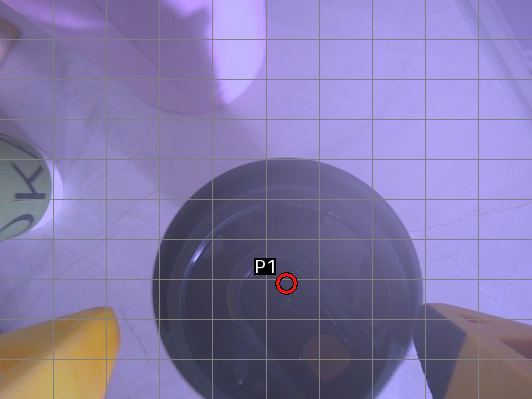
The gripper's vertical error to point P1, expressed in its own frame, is 0.1 inches up.
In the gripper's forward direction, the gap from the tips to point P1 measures 0.6 inches.
